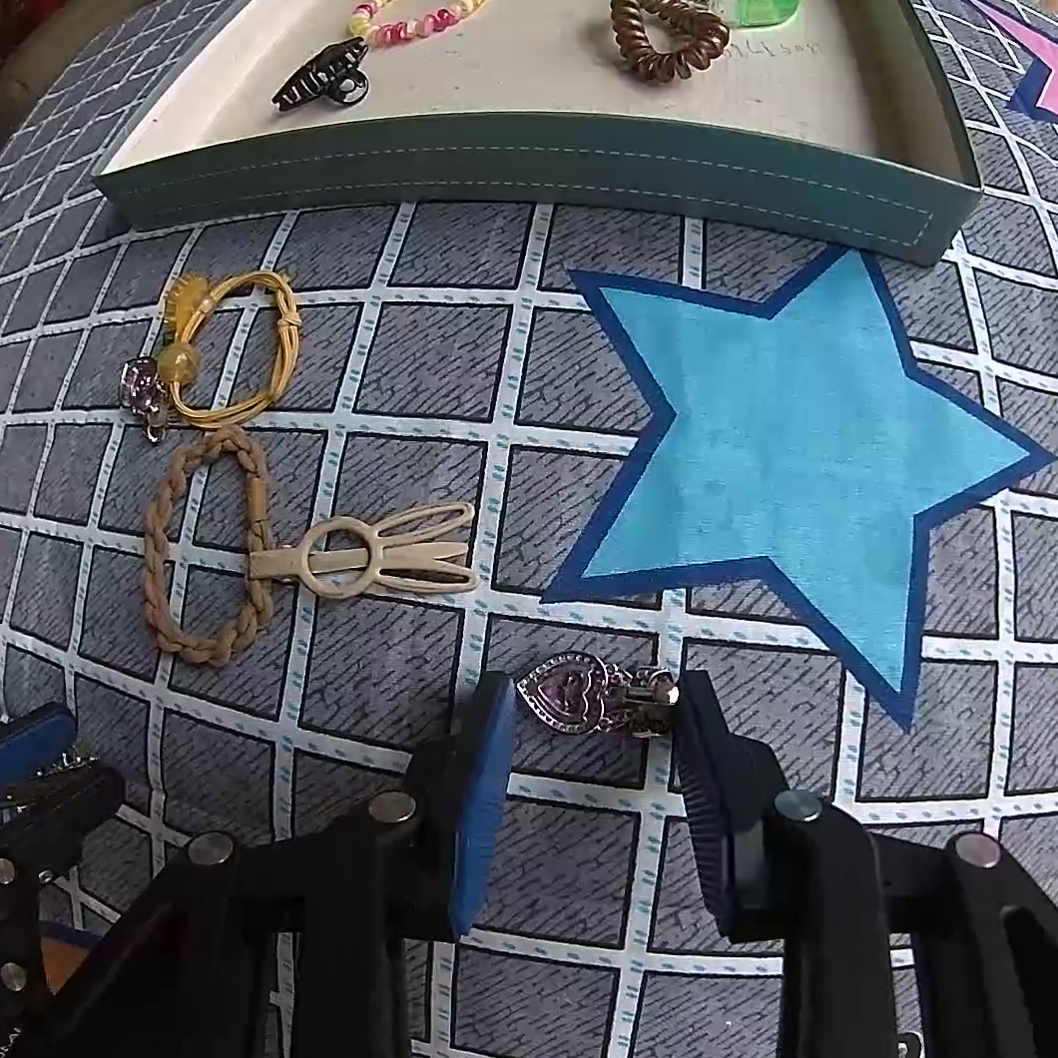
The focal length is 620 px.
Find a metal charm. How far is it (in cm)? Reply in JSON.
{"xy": [576, 692], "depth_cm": 12.8}
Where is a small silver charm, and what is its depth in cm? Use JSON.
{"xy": [144, 398], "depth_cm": 14.4}
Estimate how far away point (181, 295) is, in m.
0.140
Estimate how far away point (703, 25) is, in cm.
15.1
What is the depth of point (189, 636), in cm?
13.2
